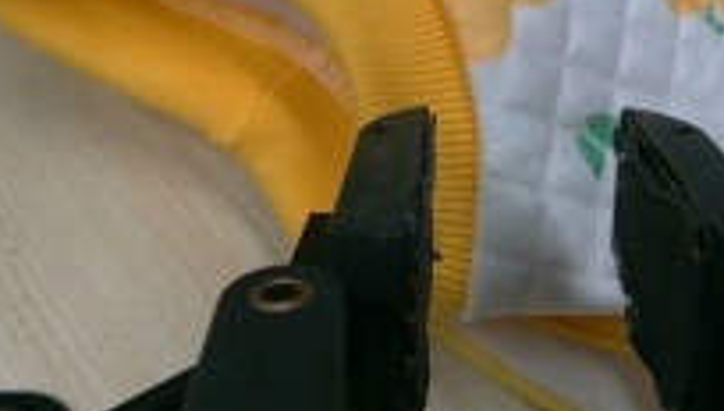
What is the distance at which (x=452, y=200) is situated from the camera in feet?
0.377

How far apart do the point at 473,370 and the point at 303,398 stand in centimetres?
9.1

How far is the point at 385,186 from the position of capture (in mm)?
78

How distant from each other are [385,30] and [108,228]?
0.085 m

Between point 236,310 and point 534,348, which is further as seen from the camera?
point 534,348

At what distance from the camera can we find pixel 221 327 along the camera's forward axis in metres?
0.066

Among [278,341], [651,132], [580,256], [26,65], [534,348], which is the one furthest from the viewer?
[26,65]

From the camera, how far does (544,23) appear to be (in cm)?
12.2

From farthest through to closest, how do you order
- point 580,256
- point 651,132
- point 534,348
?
point 534,348 → point 580,256 → point 651,132

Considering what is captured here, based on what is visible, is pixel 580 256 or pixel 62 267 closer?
pixel 580 256

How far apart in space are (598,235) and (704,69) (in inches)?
1.55

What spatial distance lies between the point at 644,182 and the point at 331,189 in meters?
0.063

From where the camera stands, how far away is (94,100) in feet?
0.591

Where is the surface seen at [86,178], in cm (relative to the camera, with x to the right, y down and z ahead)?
(-5.8, -0.6, 17.2)

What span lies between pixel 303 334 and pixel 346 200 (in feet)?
0.053

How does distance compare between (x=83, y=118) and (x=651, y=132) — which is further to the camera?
(x=83, y=118)

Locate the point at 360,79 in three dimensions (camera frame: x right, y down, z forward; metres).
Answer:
(0.000, -0.018, 0.107)

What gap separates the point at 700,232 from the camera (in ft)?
0.233

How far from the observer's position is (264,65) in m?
0.150

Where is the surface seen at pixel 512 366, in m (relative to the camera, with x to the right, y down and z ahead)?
(0.028, 0.029, 0.142)

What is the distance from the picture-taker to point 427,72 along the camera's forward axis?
105 millimetres

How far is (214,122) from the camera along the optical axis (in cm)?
15.4

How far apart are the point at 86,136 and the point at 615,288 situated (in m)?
0.121
